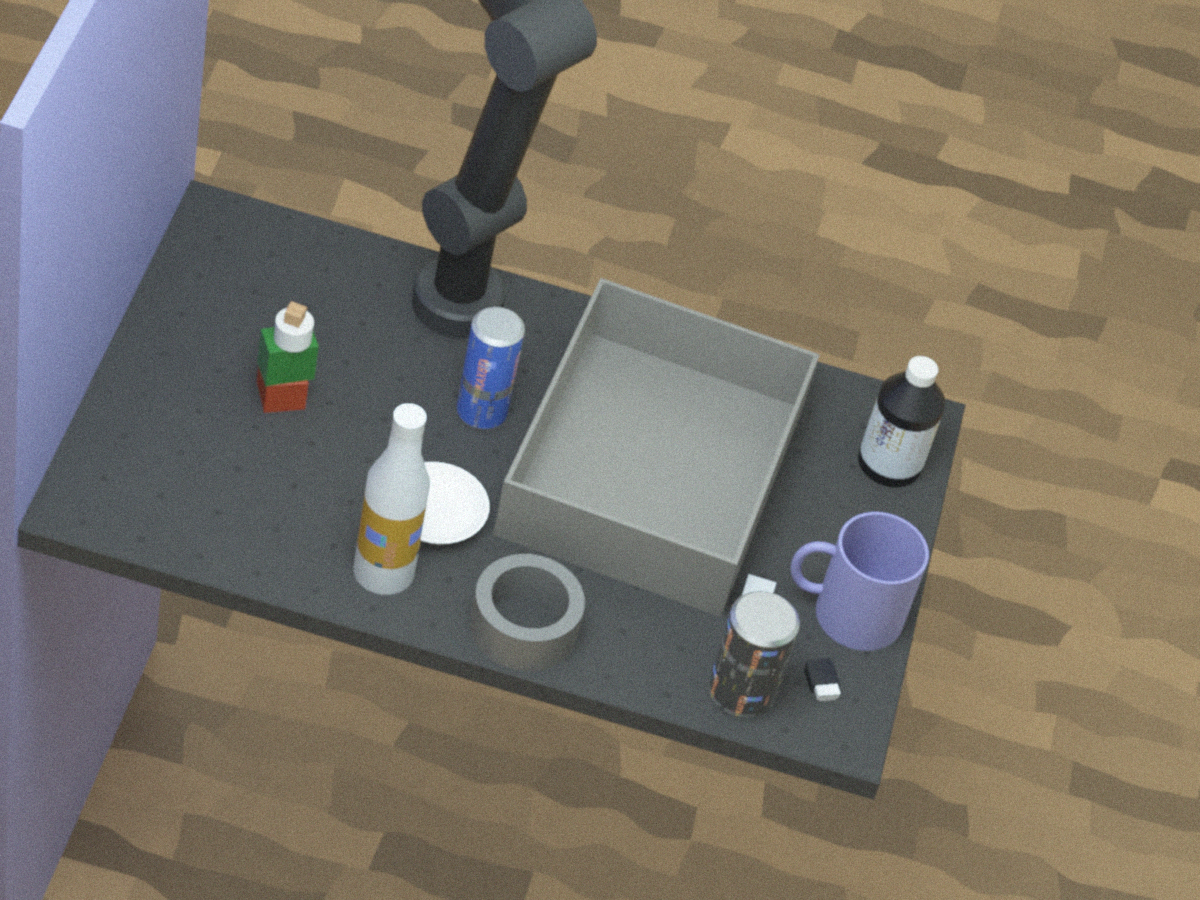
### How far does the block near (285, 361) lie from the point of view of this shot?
Roughly 3.08 metres from the viewpoint.

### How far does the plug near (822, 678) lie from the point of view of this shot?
Roughly 3.01 metres from the viewpoint.

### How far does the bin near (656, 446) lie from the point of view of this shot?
Roughly 3.19 metres from the viewpoint.

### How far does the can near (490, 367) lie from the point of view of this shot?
Roughly 3.09 metres from the viewpoint.

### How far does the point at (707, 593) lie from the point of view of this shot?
Roughly 3.04 metres from the viewpoint.

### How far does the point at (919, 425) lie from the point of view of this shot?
Roughly 3.13 metres from the viewpoint.

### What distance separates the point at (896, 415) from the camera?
About 3.13 metres.

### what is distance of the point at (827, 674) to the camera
It's roughly 3.02 metres from the lens.

